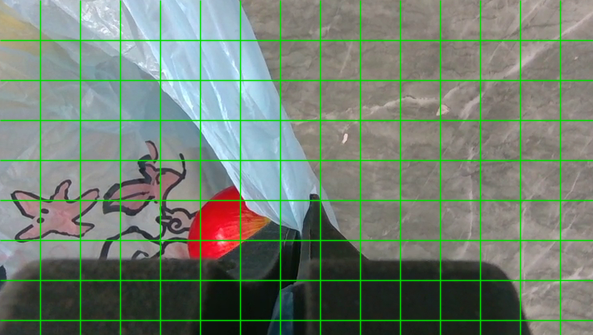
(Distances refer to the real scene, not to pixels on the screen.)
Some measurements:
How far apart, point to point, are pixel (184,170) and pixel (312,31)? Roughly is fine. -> 0.15 metres
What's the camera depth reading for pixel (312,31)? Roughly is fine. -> 0.27 metres
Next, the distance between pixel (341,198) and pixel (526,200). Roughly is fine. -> 0.13 metres
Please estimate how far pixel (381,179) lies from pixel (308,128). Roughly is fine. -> 0.07 metres
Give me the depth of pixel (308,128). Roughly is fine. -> 0.28 metres
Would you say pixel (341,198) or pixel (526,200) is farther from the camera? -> pixel (341,198)
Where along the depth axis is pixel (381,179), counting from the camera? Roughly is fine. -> 0.26 metres
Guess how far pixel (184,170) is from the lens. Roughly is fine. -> 0.30 metres
